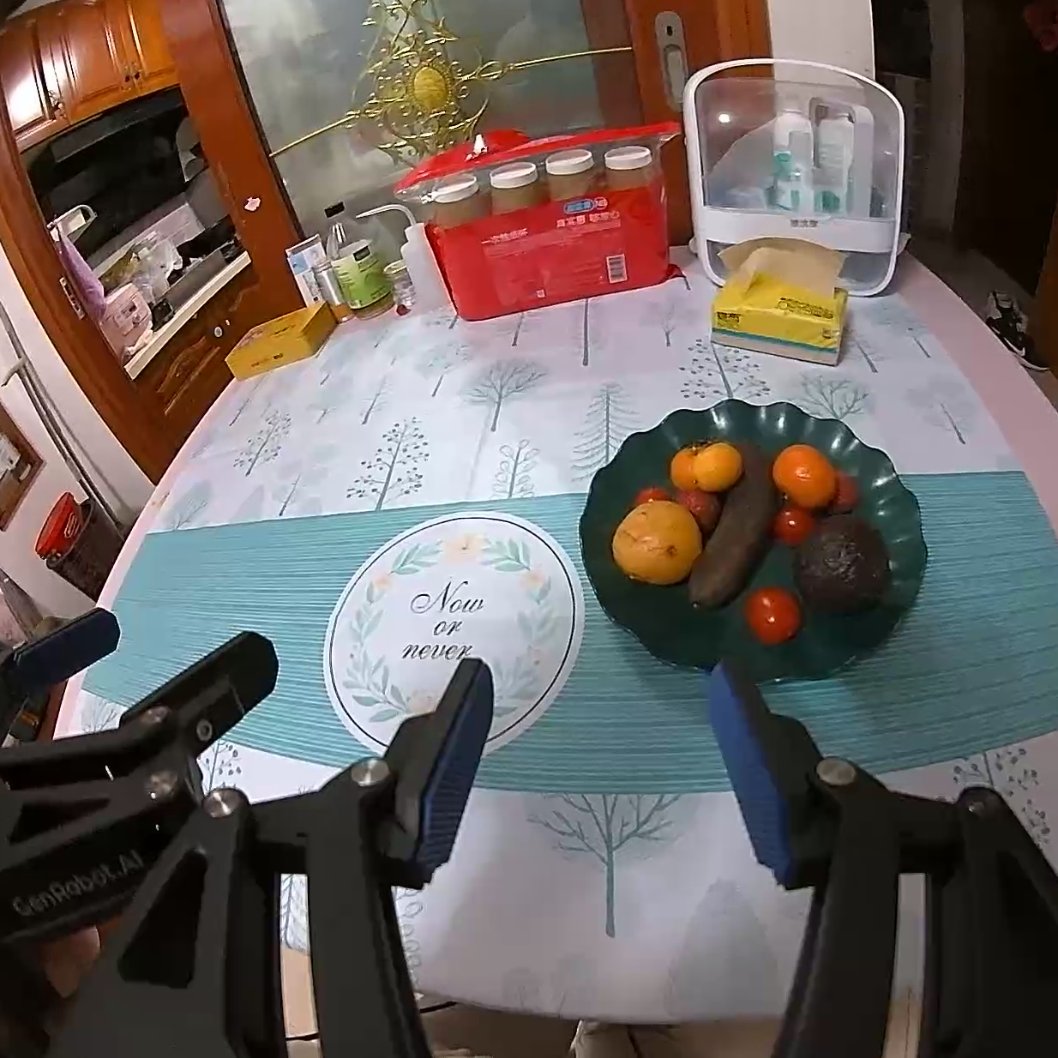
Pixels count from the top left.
Question: Which direction, right or left, would a robot push the yellow tissue box at [296, 336] to get it to the dark avocado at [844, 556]?
A) left
B) right
Answer: B

Question: Toward which side of the image, left or right, must the white organizer at [734, 107] move to be horizontally centred?
A) left
B) right
Answer: A

Question: On the screen, to get to the yellow tissue box at [296, 336], which vertical direction does the large yellow fruit at [658, 541] need to take?
A) down
B) up
Answer: B

Question: Is it left or right that the brown elongated fruit at [734, 549] needs to move in order to be horizontally centred in the image?
A) left
B) right
Answer: A

Question: The dark avocado is fixed in place; which horizontal direction should the large yellow fruit at [658, 541] be shifted to reach it?
A) right
B) left
Answer: A

Question: Is the large yellow fruit at [658, 541] less than 0.086 m in width?
A) Yes
B) No
Answer: A

